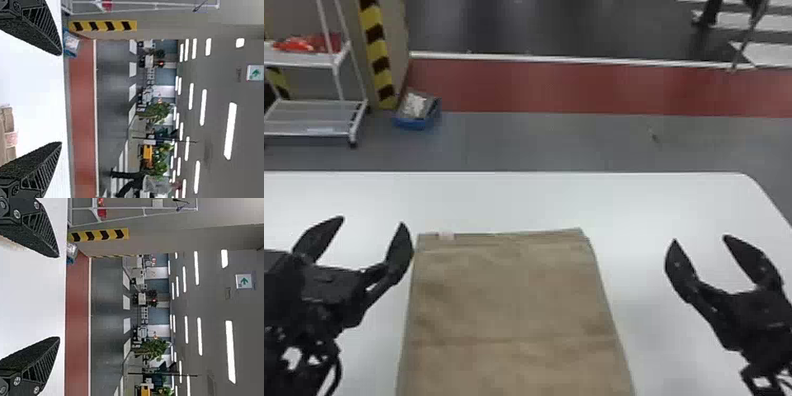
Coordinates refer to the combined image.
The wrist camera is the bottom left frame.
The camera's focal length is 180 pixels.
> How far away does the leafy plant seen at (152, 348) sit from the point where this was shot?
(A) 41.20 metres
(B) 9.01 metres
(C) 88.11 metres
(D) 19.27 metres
B
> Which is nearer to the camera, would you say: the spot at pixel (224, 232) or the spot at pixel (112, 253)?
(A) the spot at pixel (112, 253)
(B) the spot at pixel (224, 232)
B
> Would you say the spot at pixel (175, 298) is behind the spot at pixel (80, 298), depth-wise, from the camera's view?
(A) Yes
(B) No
A
